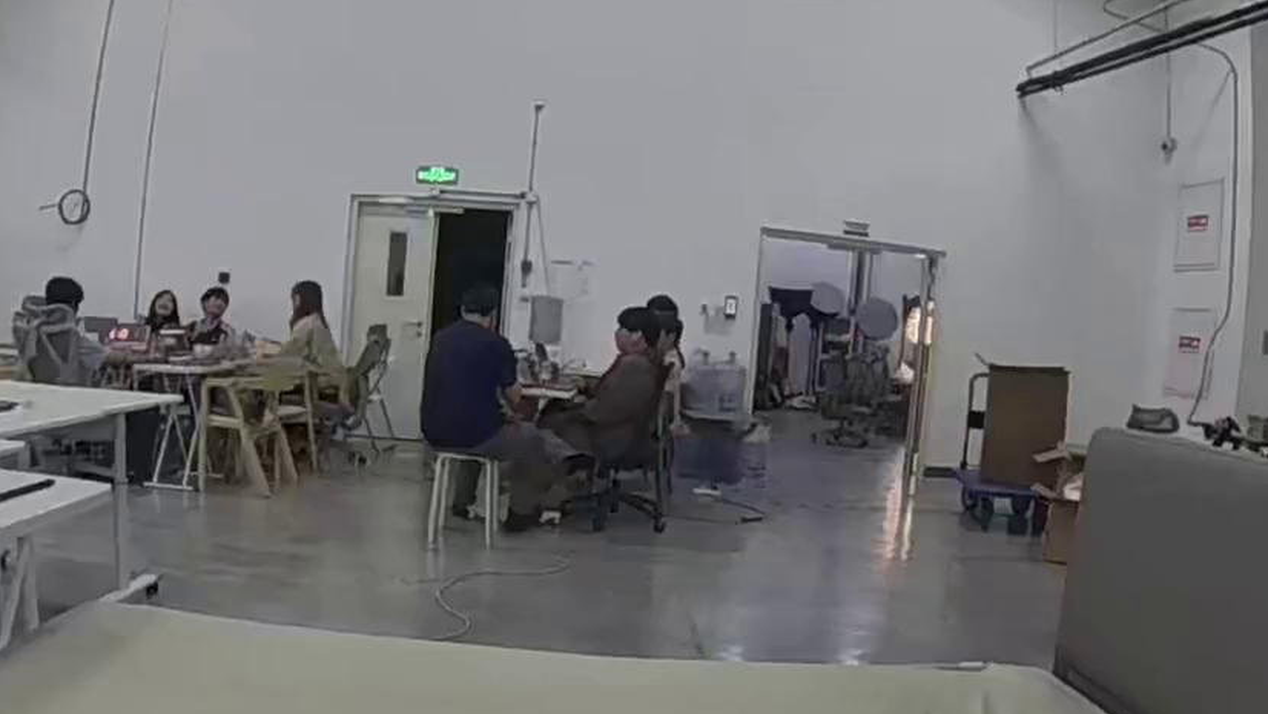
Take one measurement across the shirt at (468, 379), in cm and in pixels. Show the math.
Physical size: about 62.5 cm
Edges: (450, 451), (482, 325)
Apparent size = sqrt((482 - 450)^2 + (451 - 325)^2) = 130 px
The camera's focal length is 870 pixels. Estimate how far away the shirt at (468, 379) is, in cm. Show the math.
Distance from the camera = focal length * physical size / apparent size = 870 * 62.5 / 130 = 418.3 cm
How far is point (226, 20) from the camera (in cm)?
654.7
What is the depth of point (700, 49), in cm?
702.1
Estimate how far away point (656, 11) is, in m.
6.93
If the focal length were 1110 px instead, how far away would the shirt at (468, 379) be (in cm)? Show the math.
Distance from the camera = focal length * physical size / apparent size = 1110 * 62.5 / 130 = 533.7 cm
